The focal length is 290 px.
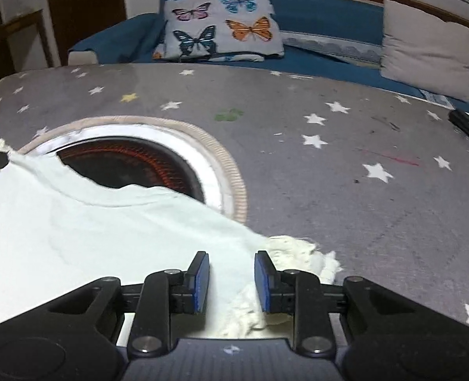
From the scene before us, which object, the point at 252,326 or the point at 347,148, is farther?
the point at 347,148

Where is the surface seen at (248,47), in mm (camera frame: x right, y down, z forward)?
(73, -725, 1333)

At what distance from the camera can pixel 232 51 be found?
1334 millimetres

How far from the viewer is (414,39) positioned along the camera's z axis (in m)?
1.184

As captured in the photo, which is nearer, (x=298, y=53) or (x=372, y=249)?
(x=372, y=249)

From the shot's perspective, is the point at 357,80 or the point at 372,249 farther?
the point at 357,80

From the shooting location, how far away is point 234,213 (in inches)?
8.58

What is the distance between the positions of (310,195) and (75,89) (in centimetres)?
41.1

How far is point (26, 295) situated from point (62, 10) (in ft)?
9.074

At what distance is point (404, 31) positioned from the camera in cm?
118.9

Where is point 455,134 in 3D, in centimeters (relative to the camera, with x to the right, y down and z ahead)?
(30.8, -7.9, 31.1)

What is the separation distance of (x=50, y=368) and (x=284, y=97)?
0.363 m

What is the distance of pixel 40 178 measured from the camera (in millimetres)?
242

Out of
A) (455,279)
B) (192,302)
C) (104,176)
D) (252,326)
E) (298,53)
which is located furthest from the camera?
(298,53)

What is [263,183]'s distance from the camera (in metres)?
0.238

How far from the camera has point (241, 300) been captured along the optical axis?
0.138 metres

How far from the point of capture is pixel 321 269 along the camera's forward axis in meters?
0.162

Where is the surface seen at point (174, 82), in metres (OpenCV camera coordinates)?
(-0.088, -0.160, 0.399)

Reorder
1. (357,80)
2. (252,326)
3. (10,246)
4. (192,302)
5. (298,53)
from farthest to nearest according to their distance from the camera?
(298,53) > (357,80) > (10,246) > (252,326) > (192,302)

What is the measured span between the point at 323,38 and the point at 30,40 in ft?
8.898

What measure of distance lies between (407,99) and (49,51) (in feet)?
9.866

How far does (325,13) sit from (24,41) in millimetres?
2811

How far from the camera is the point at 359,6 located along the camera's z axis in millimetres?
1294
